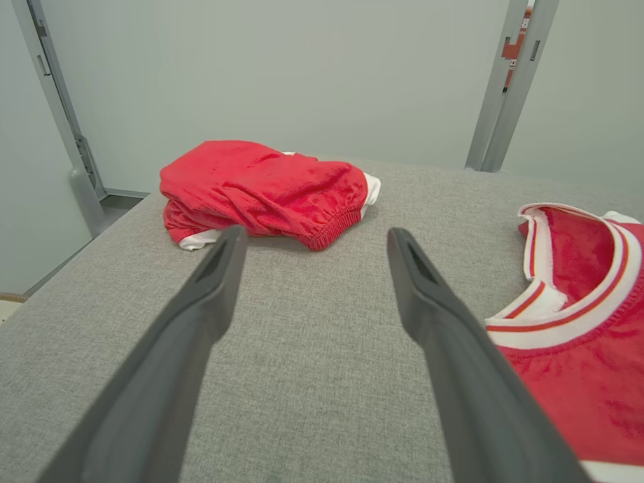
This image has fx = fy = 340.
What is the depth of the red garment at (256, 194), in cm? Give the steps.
Real size ≈ 18.1 cm
Edge pixels: (159, 189), (365, 200)
Size in pixels = √((365 - 159)² + (200 - 189)²) = 206 px
Depth = focal length × real size / size in pixels = 340 × 18.1 / 206 = 29.9 cm
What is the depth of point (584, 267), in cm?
25.0
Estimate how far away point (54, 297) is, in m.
0.27
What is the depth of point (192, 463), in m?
0.17
